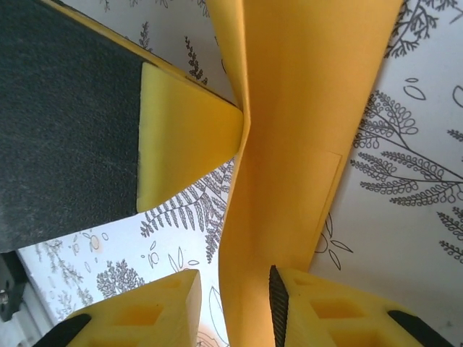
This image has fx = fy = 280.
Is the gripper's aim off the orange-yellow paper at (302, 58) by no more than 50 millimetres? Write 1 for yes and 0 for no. 0
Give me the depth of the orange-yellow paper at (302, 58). 88 millimetres.
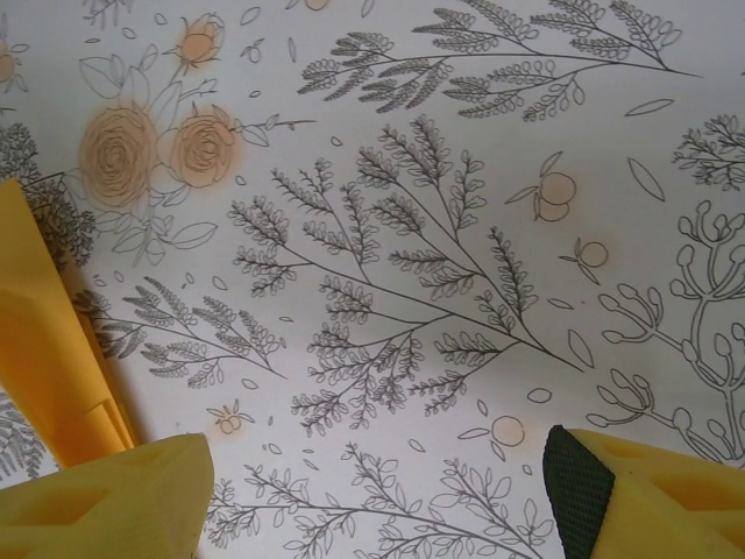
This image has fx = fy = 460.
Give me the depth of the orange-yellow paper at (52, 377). 173 millimetres.
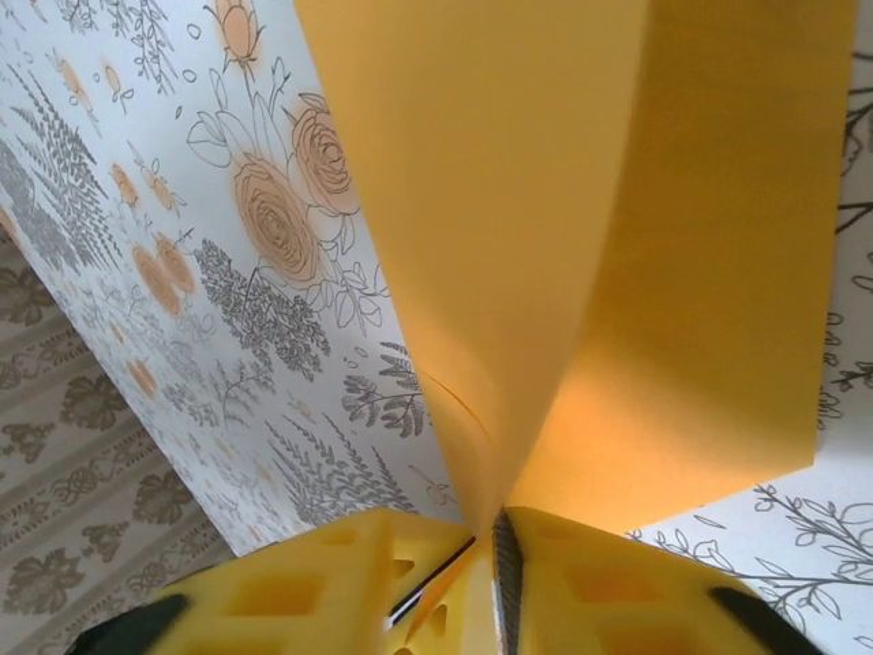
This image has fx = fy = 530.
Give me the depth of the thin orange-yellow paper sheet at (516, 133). 91 millimetres.
